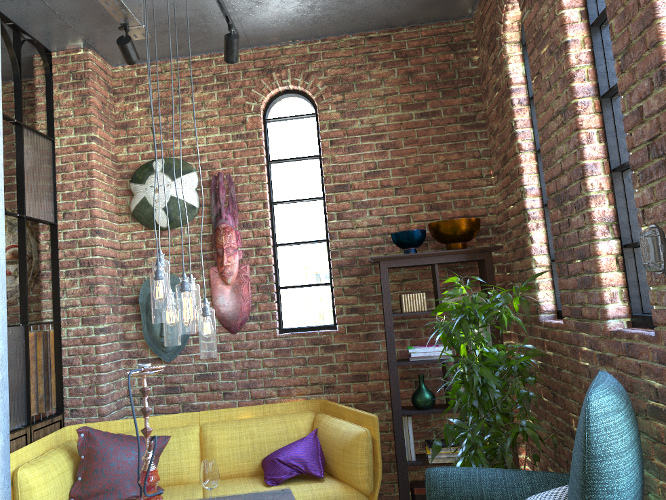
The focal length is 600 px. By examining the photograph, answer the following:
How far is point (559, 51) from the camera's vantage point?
2.67 meters

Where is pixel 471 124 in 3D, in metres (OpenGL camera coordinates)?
(0.95, 0.87, -4.21)

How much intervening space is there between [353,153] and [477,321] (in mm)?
1788

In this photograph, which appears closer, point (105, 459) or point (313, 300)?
point (105, 459)

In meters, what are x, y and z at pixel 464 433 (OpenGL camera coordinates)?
(0.59, -0.82, -2.78)

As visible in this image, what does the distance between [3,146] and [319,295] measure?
8.79ft

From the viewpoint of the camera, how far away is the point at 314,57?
4304 millimetres

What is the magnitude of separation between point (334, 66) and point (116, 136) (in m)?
1.69

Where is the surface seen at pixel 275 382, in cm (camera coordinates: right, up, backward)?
(-40, -92, -413)

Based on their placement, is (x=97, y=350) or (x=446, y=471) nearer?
(x=446, y=471)

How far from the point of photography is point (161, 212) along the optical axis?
13.6 feet

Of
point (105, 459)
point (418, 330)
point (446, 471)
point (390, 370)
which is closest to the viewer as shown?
point (446, 471)

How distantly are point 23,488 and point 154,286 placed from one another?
4.57ft

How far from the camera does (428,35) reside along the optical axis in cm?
427

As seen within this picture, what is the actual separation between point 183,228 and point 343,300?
1.26 m

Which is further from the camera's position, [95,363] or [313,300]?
[313,300]

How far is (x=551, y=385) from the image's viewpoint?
331 cm

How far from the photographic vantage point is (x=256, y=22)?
13.1 feet

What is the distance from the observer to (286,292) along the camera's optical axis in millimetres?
4312

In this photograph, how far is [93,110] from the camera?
4004 mm

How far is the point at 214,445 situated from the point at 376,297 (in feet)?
4.70

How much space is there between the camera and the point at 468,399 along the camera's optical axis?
2.77m

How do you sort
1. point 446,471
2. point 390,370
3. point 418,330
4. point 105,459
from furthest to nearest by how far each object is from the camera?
point 418,330 > point 390,370 > point 105,459 > point 446,471
